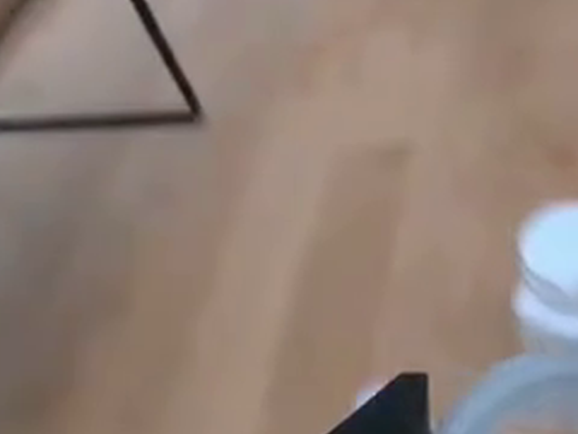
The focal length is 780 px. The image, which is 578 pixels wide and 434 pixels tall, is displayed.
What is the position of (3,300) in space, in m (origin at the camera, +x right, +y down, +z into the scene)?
(-0.150, 0.046, 0.467)

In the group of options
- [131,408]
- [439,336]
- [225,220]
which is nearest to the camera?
[439,336]

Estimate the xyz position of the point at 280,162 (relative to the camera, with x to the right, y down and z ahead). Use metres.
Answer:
(-0.003, -0.031, 0.474)

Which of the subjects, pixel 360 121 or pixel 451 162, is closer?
pixel 451 162

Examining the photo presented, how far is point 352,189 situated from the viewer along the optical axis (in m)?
0.441

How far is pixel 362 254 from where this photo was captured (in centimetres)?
40.7

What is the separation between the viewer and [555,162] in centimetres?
40.6

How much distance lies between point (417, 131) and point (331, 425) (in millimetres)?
190

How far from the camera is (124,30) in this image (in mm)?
625

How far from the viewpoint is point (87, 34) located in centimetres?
63.6

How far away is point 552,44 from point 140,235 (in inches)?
10.66

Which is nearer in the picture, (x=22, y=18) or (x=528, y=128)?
(x=528, y=128)

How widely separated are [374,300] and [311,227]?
65 mm

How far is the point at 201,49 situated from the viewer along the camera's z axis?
0.580 meters

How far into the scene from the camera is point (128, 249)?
46.5 centimetres

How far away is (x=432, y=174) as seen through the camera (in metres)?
0.429

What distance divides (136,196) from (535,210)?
0.778 ft

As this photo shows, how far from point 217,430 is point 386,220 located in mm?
137

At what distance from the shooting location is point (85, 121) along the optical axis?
1.841 ft

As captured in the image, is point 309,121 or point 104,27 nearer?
point 309,121

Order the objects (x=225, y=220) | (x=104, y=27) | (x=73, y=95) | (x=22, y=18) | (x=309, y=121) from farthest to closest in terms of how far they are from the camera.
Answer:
(x=22, y=18) → (x=104, y=27) → (x=73, y=95) → (x=309, y=121) → (x=225, y=220)

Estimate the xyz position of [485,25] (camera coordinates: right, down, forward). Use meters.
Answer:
(0.128, -0.126, 0.506)

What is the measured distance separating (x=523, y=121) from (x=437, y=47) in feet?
0.317
